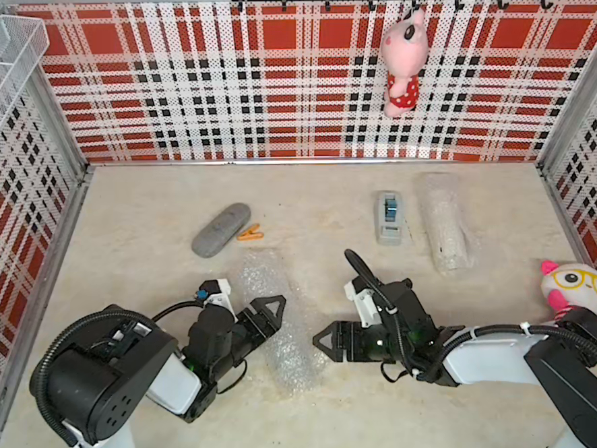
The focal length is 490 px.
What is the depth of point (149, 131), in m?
1.217
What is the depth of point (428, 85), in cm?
112.9
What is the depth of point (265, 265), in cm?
94.5
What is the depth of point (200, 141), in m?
1.246
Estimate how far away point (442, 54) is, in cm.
105.7
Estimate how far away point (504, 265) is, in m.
1.041
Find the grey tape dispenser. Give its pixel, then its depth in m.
(389, 205), 1.081 m
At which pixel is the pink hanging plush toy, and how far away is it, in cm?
(402, 52), 92.4 cm
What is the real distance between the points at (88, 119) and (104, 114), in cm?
4.3
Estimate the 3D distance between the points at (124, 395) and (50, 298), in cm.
61.9
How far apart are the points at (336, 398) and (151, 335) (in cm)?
44.5
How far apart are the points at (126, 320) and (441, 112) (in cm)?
91.0
